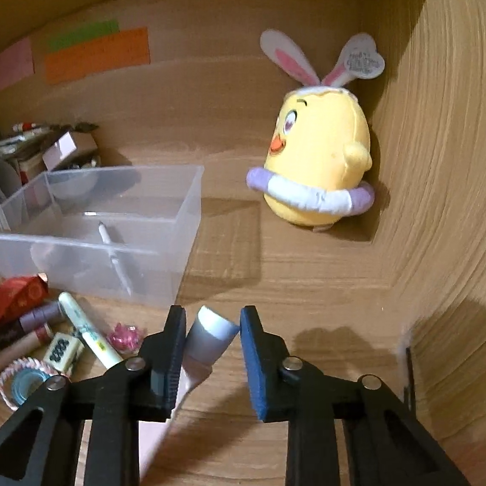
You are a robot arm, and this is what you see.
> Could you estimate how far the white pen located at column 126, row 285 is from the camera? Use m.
0.224
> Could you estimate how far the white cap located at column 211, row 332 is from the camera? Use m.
0.105
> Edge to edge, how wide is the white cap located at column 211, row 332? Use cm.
1.8
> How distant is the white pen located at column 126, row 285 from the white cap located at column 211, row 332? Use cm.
14.2
